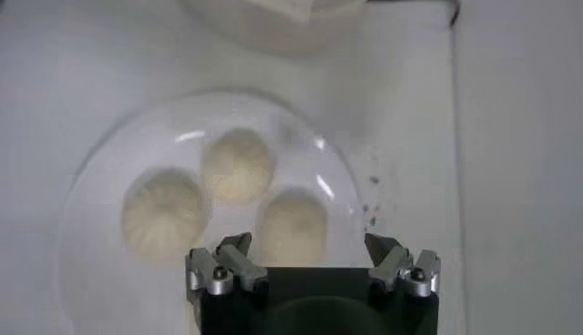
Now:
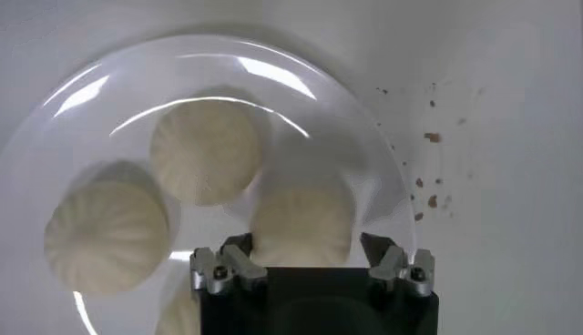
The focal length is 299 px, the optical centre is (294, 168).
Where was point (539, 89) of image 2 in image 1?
[455, 131]
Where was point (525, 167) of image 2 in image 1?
[445, 179]
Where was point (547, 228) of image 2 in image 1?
[457, 220]
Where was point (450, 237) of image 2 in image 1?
[398, 219]
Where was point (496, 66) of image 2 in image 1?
[430, 113]
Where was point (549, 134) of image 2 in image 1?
[460, 160]
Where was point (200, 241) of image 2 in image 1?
[232, 204]
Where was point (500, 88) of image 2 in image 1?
[433, 127]
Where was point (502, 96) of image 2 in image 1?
[433, 132]
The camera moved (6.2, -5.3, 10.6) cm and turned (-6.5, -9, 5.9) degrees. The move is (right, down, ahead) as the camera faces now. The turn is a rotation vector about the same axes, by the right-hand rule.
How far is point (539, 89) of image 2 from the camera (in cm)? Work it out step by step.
Same point in image 1: (455, 131)
Lens distortion: small
Corrected for the turn = (455, 131) rotated by (6.5, 9, -5.9) degrees = (520, 69)
Shift in y = 69 - 89 = -20 px
Pixels from centre = 69 - 168 = -99 px
Depth = (focal length × move down - pixels from centre × move ahead) / shift = (299 × (-5.3) - (-99) × 10.6) / (-20) = (-1584.7 - (-1049.4)) / (-20) = -535.3 / (-20) = 26.8 cm
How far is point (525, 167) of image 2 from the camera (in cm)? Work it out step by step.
Same point in image 1: (445, 179)
Lens distortion: small
Corrected for the turn = (445, 179) rotated by (6.5, 9, -5.9) degrees = (509, 125)
Shift in y = 125 - 167 = -42 px
Pixels from centre = 125 - 168 = -43 px
Depth = (focal length × move down - pixels from centre × move ahead) / shift = (299 × (-5.3) - (-43) × 10.6) / (-42) = (-1584.7 - (-455.8)) / (-42) = -1128.9 / (-42) = 26.9 cm
